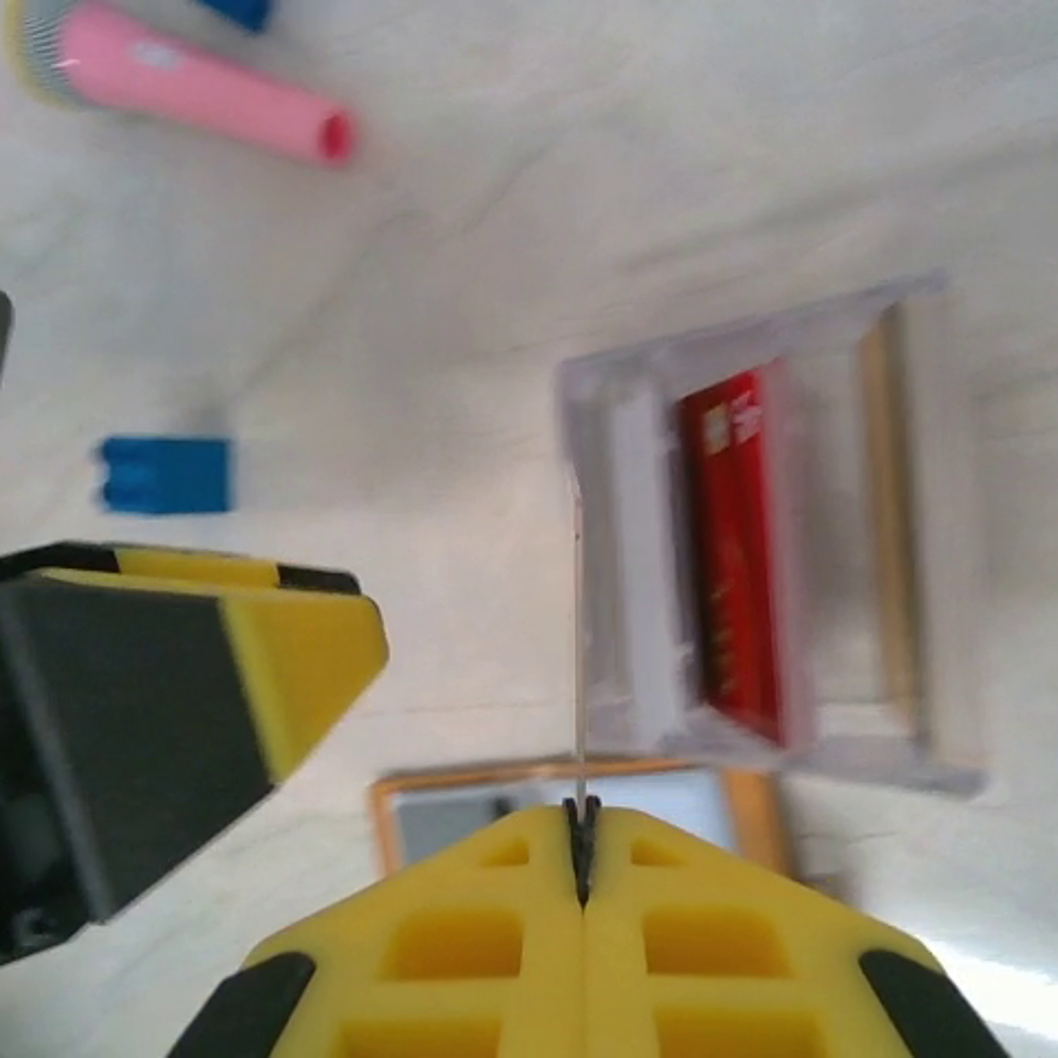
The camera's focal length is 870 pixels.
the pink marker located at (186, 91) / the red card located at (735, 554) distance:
28 centimetres
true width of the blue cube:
3 centimetres
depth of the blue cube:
34 centimetres
